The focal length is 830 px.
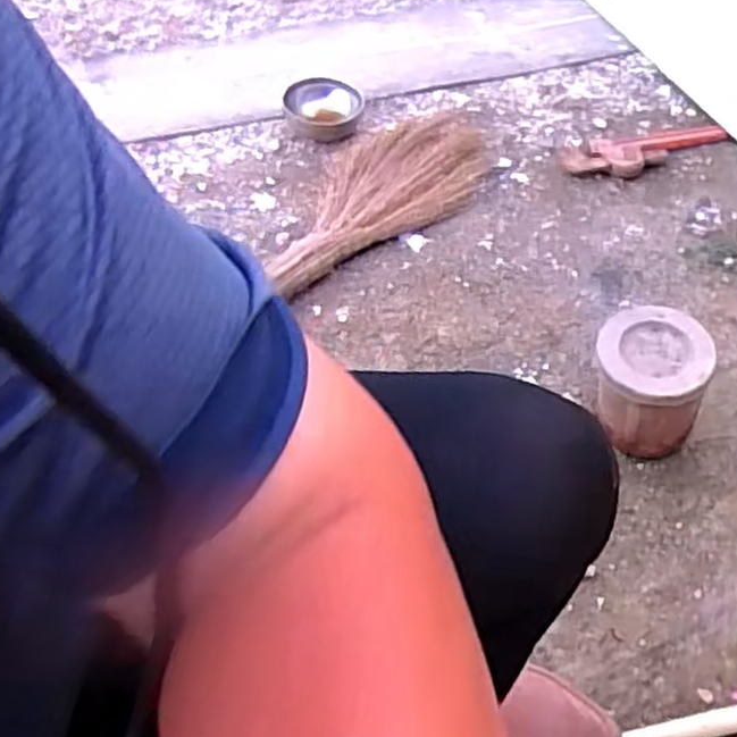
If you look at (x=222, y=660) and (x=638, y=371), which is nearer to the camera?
(x=222, y=660)

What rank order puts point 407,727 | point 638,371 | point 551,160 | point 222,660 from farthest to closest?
point 551,160 → point 638,371 → point 222,660 → point 407,727

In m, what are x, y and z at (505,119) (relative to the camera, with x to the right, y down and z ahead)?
(0.239, -0.433, 1.379)

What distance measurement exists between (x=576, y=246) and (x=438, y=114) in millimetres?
426

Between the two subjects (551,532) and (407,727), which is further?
(551,532)

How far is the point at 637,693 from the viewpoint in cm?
78.7

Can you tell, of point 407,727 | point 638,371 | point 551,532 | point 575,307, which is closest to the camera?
point 407,727

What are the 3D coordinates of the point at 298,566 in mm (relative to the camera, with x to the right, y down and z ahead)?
(-15, 47, 218)

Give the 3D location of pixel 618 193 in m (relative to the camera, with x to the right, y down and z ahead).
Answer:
(0.385, -0.270, 1.211)

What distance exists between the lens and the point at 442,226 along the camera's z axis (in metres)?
1.225

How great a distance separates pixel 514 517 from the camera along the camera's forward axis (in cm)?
45.6

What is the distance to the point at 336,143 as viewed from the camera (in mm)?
1377

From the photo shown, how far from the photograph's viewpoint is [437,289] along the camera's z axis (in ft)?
3.772

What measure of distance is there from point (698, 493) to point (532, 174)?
59.5 cm

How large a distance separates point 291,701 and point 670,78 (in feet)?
4.736

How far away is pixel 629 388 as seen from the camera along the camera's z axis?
83.8 centimetres

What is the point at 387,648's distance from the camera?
206mm

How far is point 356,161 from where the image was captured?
1296 millimetres

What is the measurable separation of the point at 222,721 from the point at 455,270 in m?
0.994

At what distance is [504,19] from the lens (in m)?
1.572

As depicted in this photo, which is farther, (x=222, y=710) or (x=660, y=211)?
(x=660, y=211)

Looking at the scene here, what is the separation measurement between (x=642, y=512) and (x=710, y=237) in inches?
18.18

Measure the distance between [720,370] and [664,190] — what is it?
35.0 cm
